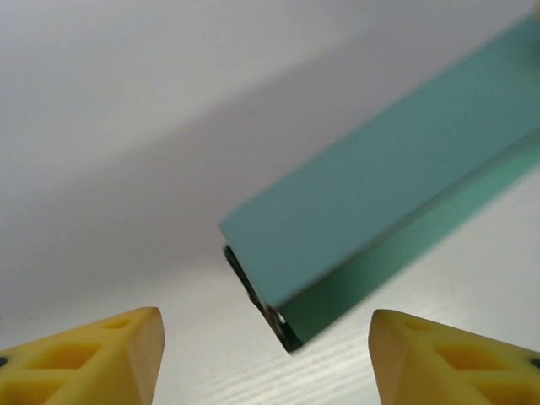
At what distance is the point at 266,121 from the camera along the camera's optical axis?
20.8 centimetres

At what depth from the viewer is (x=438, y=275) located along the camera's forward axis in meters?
0.21

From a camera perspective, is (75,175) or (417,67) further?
(417,67)

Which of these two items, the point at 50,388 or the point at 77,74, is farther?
the point at 77,74

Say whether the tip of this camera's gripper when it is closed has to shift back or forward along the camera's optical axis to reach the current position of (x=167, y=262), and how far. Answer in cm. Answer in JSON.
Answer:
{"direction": "forward", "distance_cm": 10.2}

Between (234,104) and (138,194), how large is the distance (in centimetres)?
8.1

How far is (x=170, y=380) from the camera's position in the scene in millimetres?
189

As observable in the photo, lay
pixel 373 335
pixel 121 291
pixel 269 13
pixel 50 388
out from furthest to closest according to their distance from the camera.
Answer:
pixel 269 13 > pixel 121 291 > pixel 373 335 > pixel 50 388

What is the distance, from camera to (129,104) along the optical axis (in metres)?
0.20

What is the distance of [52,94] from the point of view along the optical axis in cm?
19.8

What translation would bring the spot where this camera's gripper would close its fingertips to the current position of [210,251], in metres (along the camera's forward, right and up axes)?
(0.104, -0.036, 0.005)

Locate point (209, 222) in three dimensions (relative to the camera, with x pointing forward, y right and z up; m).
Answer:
(0.199, -0.034, -0.012)

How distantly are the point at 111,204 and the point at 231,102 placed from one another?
95 mm

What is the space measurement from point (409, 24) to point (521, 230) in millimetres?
156

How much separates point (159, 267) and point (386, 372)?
0.14 m

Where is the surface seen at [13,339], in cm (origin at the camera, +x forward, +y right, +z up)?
(18.4, -14.2, -7.7)

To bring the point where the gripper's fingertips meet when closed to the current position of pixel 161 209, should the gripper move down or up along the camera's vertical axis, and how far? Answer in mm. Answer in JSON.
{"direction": "up", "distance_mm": 30}

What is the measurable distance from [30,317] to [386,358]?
0.640 ft

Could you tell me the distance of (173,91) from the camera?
20.5cm

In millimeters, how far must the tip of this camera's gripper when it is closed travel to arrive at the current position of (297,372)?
123

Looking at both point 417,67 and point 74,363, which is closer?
point 74,363

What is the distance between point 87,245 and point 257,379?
0.13 metres

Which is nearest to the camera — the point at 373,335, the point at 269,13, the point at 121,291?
the point at 373,335

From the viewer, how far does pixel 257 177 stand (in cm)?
20.4

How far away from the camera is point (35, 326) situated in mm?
185

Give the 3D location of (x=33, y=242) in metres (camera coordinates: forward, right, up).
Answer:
(0.189, -0.135, -0.023)

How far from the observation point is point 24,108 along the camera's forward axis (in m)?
0.20
